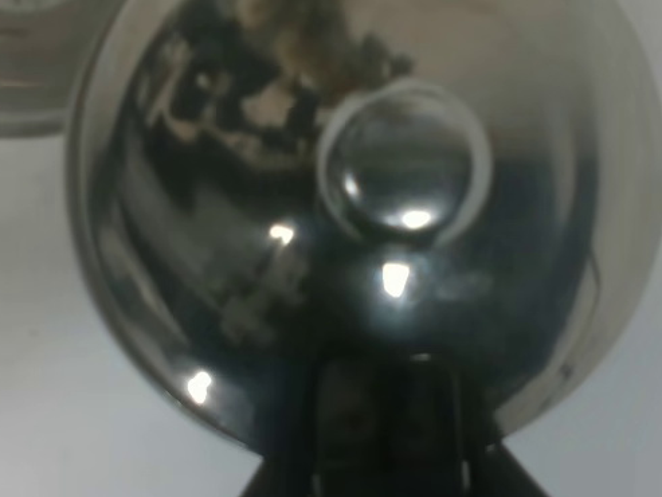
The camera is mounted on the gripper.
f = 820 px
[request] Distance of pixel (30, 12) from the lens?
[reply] It's roughly 19.9 centimeters from the lens.
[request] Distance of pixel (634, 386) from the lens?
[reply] It's roughly 40.3 centimeters from the lens.
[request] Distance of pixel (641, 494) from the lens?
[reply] It's roughly 44.5 centimeters from the lens.
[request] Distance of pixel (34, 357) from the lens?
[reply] It's roughly 27.8 centimeters from the lens.
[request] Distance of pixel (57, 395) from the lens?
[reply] It's roughly 29.7 centimeters from the lens.
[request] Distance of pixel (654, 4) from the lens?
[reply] It's roughly 32.2 centimeters from the lens.
